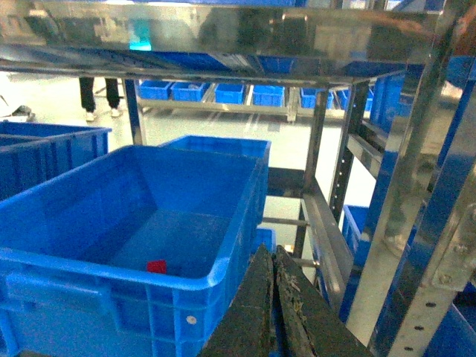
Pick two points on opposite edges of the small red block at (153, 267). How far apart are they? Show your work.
Real span ~ 3.2 cm
Endpoints: (146, 267), (166, 267)
Apparent span = 166 - 146 = 20 px
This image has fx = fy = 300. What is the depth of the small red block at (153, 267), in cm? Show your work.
Depth = focal length * real span / apparent span = 300 * 3.2 / 20 = 48.0 cm
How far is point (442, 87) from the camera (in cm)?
25.0
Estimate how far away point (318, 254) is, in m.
0.70
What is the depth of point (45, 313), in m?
0.32
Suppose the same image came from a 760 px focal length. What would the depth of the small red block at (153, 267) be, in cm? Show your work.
Depth = focal length * real span / apparent span = 760 * 3.2 / 20 = 121.6 cm
